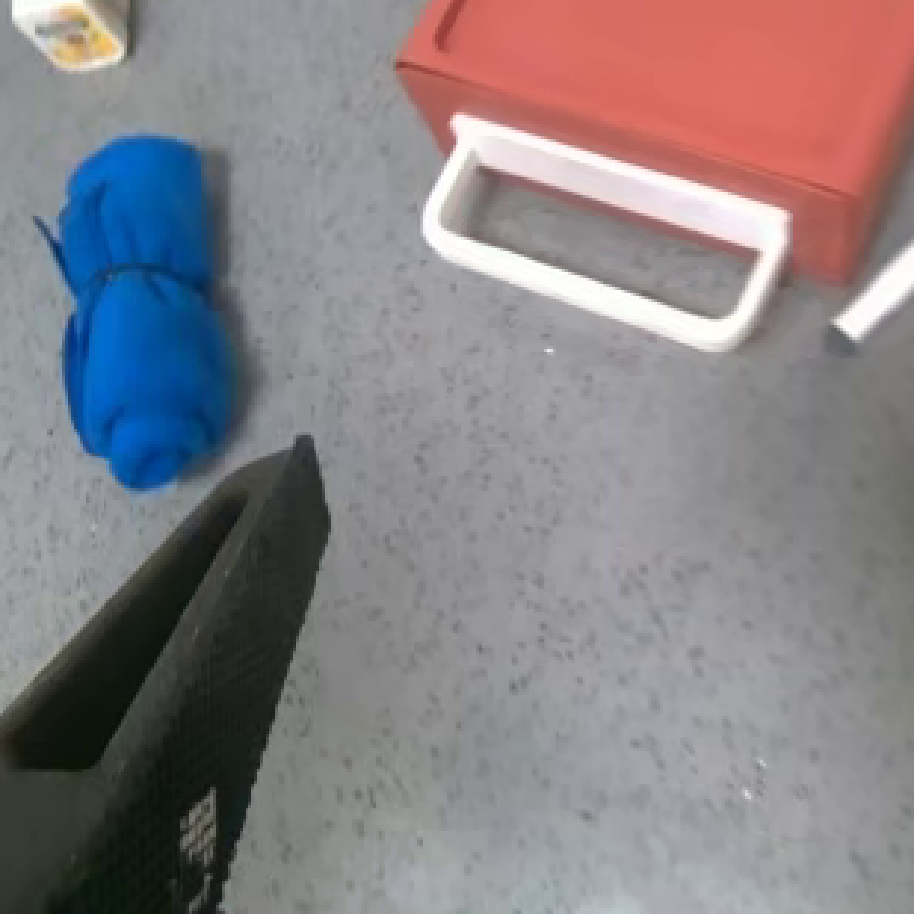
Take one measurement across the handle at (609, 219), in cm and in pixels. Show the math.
Real span ≈ 5.8 cm
Edges: (580, 306), (628, 163)
Span in the image = √((628 − 580)² + (306 − 163)²) = 151 px
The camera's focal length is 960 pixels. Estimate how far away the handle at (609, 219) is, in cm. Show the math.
Distance = focal length × real span / span in the image = 960 × 5.8 / 151 = 36.9 cm
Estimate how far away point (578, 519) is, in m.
0.408
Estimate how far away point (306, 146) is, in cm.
47.6
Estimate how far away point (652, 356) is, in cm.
41.8
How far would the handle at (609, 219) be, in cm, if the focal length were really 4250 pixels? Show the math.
Distance = focal length × real span / span in the image = 4250 × 5.8 / 151 = 163.2 cm
